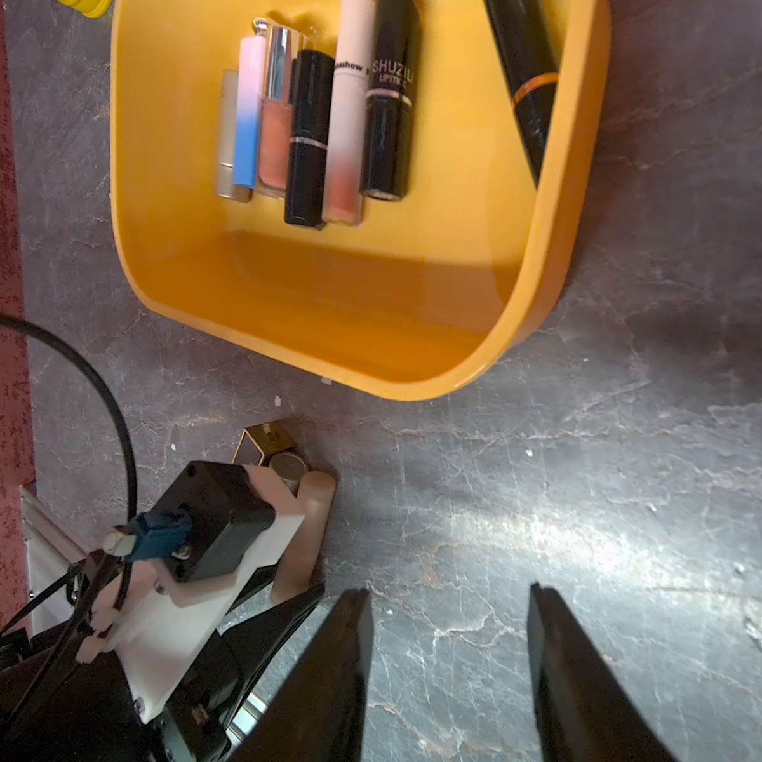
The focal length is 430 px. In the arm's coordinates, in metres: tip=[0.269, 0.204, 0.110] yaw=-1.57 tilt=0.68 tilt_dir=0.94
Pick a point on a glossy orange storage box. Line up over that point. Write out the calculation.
Glossy orange storage box: at (391, 305)
Where the gripper would land: (578, 485)
Gap right in the picture ≈ -0.093 m
Gap up in the picture ≈ 0.072 m
Picture right, in the arm's axes = (cos(yaw), sin(yaw)) = (cos(-1.57), sin(-1.57)) = (0.001, -1.000)
Picture up, in the arm's axes = (-sin(yaw), cos(yaw)) = (1.000, 0.001)
Move = gap right · picture right + gap up · picture up = -0.093 · (0.001, -1.000) + 0.072 · (1.000, 0.001) = (0.072, 0.093) m
Goal = tip + move = (0.269, 0.204) + (0.072, 0.093) = (0.341, 0.297) m
Length of the move = √(0.072² + 0.093²) = 0.118 m
Lined up to begin with (within 0.02 m)? 0.118 ≥ 0.02, so no
